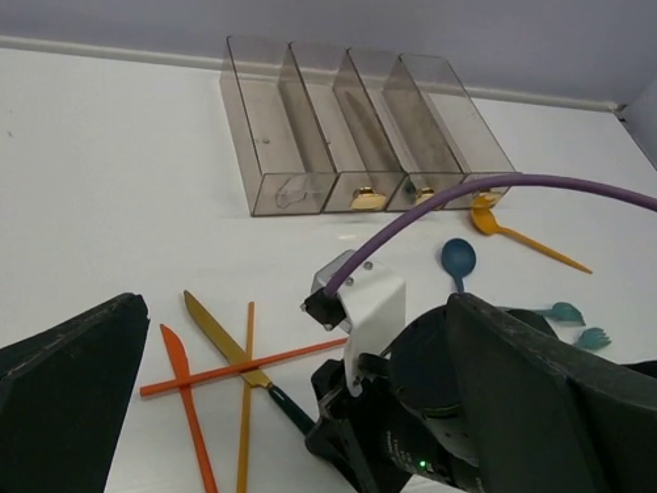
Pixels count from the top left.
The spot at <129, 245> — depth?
approximately 0.469 m
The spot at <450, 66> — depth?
approximately 0.717 m
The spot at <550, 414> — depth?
approximately 0.088 m
